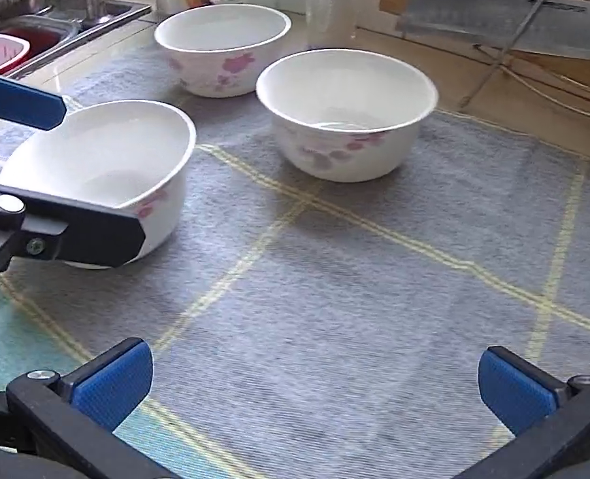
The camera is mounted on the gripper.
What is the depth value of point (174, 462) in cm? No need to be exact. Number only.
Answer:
19
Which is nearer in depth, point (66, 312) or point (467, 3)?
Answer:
point (66, 312)
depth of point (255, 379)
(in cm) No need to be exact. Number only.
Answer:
22
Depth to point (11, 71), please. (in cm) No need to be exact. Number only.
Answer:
44
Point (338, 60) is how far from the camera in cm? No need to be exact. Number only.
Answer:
34
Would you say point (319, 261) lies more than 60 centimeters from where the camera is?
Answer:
No
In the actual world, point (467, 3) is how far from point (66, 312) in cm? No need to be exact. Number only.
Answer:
36
